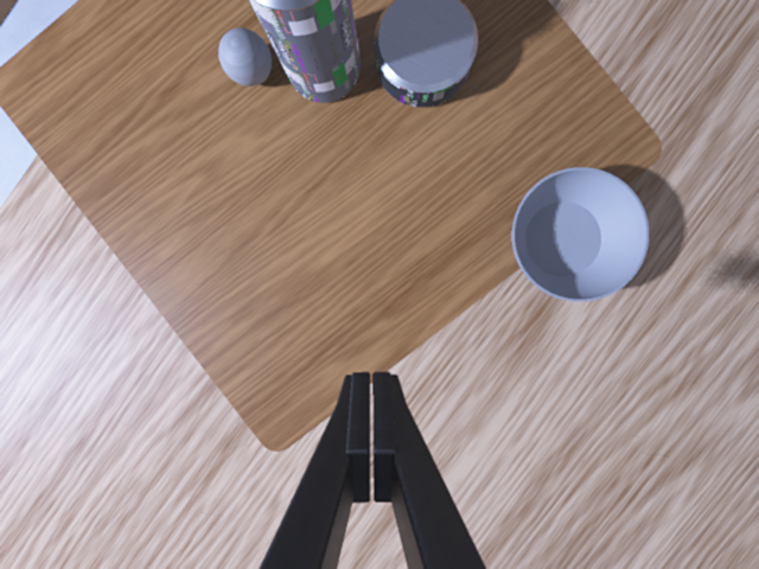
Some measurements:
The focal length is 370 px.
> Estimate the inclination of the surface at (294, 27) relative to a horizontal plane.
90 deg
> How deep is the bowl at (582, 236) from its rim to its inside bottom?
3 cm
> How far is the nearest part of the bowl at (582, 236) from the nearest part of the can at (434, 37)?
11 cm
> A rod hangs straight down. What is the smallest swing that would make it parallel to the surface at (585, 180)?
30 deg
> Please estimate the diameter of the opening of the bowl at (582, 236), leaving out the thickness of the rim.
10 cm
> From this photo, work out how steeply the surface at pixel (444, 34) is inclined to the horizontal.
0 deg
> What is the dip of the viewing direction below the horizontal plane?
88 deg
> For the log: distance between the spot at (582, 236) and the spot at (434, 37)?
21 cm
